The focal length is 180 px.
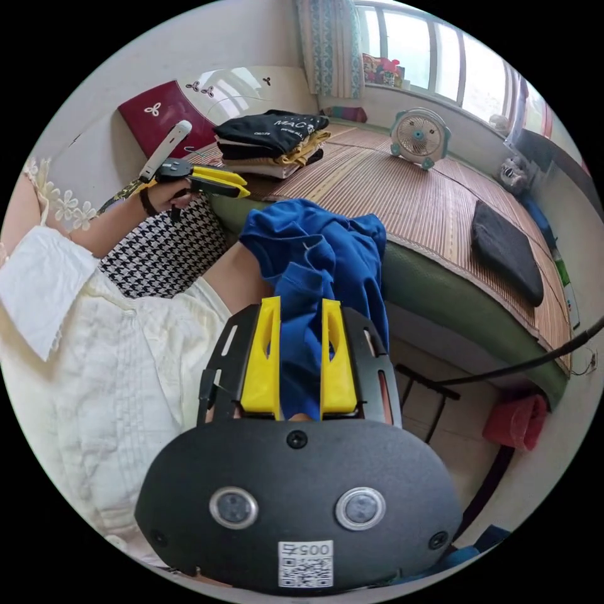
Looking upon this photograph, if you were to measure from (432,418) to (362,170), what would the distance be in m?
1.321

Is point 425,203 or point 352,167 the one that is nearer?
point 425,203

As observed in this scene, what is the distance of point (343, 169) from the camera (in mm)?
655

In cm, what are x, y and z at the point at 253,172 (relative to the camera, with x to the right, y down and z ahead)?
(-22.2, -58.1, 61.8)

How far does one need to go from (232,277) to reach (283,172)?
1.611 feet

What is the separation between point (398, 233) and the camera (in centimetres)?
47.4

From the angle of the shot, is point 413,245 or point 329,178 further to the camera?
point 329,178

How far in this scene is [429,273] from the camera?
433mm

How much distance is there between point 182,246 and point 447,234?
40.78 inches

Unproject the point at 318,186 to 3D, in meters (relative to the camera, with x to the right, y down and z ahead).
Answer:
(0.053, -0.468, 0.599)

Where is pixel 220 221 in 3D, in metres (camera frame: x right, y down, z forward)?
(-0.397, -0.401, 0.724)

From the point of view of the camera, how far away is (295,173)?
0.655m

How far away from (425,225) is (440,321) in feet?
1.069

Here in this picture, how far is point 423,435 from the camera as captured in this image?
664 mm

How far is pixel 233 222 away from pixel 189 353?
25.68 inches

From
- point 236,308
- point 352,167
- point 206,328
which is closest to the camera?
point 206,328

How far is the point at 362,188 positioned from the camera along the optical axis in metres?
0.586

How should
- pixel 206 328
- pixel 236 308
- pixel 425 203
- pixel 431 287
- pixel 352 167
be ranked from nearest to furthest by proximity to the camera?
pixel 206 328, pixel 236 308, pixel 431 287, pixel 425 203, pixel 352 167

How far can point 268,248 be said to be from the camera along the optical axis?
38.4 centimetres

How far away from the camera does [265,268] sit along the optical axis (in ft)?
1.264

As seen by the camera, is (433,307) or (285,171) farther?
(285,171)

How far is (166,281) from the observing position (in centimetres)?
62.3

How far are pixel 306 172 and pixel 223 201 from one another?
38.2cm
